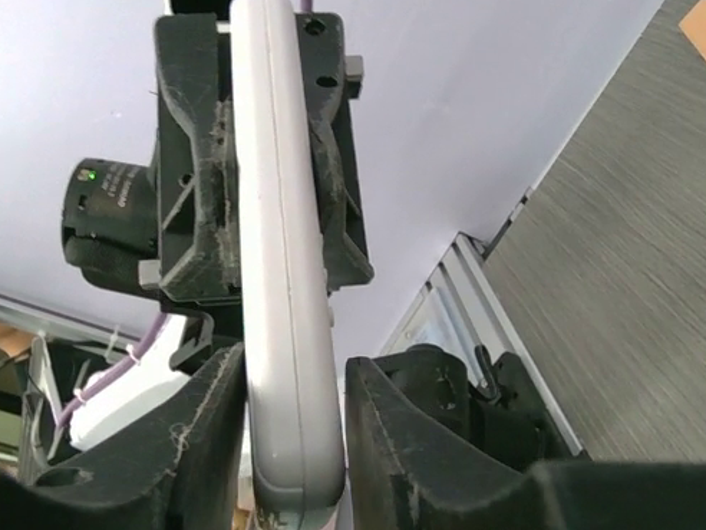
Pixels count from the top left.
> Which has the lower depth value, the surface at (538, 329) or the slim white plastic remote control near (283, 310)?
the slim white plastic remote control near (283, 310)
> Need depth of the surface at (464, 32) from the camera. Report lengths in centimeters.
62.6 cm
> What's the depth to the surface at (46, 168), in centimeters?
64.3 cm
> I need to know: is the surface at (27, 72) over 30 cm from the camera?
yes
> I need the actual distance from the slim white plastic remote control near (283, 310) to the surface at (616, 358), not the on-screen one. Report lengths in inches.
15.8 in
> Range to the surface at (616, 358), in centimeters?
45.9 cm
